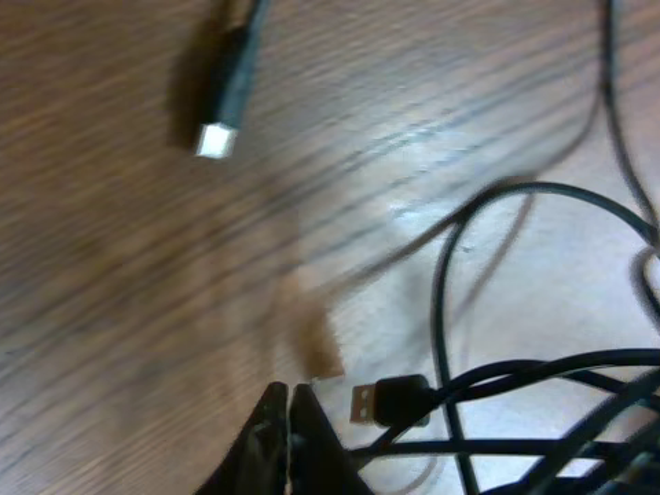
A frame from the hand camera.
[INFO] the point at [541, 271]/the point at [234, 431] farther from lens: The point at [541, 271].
[INFO] real distance the point at [41, 327] to the point at [234, 431]: 2.6 in.
[INFO] estimated depth of the point at [19, 347]: 3.7 in.
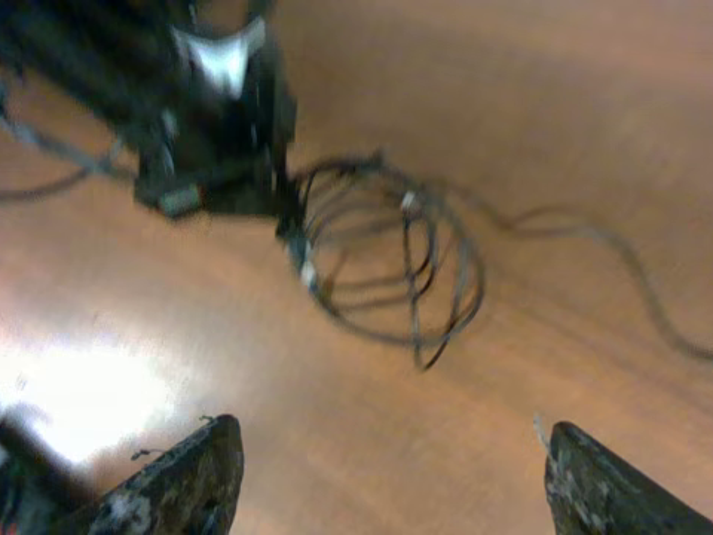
[INFO] the point at [17, 244]/the point at [236, 415] farther from lens: The point at [17, 244].
[INFO] real distance the point at [129, 205] to the point at [140, 118]: 14.6 in.
[INFO] estimated depth of the point at [315, 147]: 20.4 in.
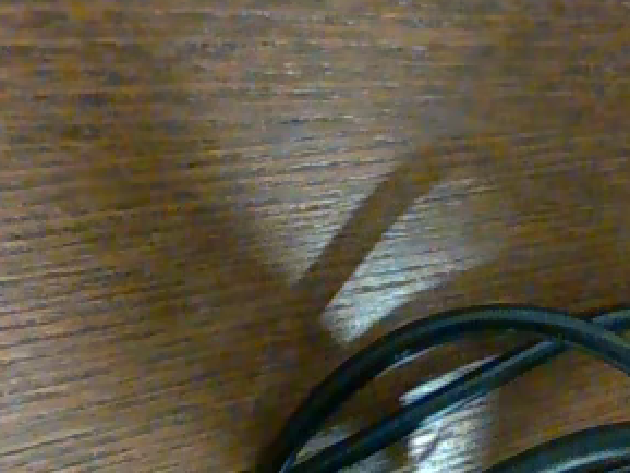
[INFO] real distance the point at [447, 179] to the point at [371, 27]: 0.8 in.
[INFO] estimated depth of the point at [371, 27]: 2.9 in.
